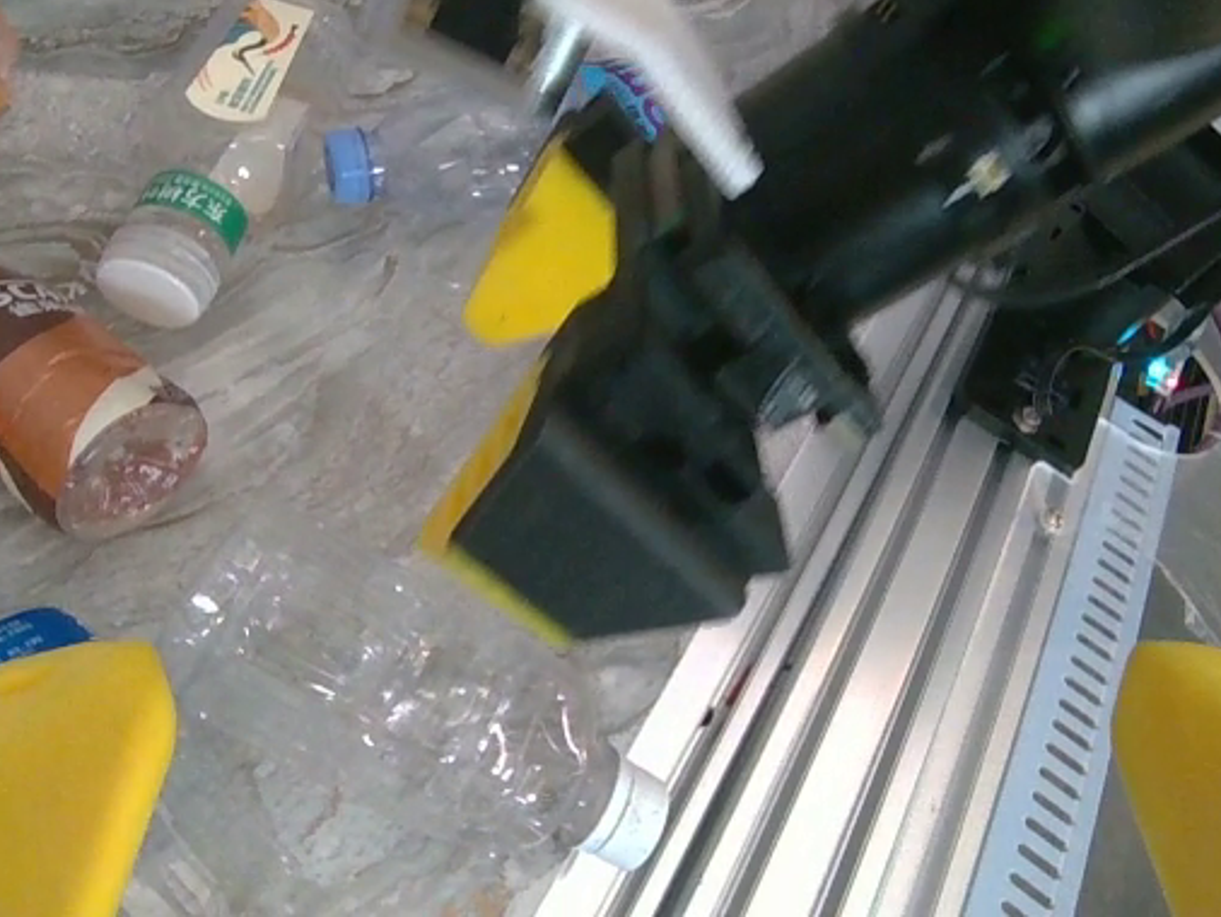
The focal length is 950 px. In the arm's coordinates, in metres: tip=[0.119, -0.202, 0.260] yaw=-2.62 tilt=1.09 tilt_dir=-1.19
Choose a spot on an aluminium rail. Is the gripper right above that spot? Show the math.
Aluminium rail: at (978, 676)
Going straight down, the gripper lands at: (429, 911)
Offset right in the image ≈ 0.214 m
Offset up in the image ≈ 0.089 m
Image right, in the arm's axes = (cos(yaw), sin(yaw)) = (cos(-2.62), sin(-2.62)) = (-0.867, -0.498)
Image up, in the arm's axes = (-sin(yaw), cos(yaw)) = (0.498, -0.867)
Move = offset right · image right + offset up · image up = 0.214 · (-0.867, -0.498) + 0.089 · (0.498, -0.867) = (-0.141, -0.184) m
New position = tip + move = (0.119, -0.202) + (-0.141, -0.184) = (-0.022, -0.386) m
Distance to move = √((-0.141)² + (-0.184)²) = 0.232 m
Lined up (within 0.02 m)? 0.232 ≥ 0.02, so no
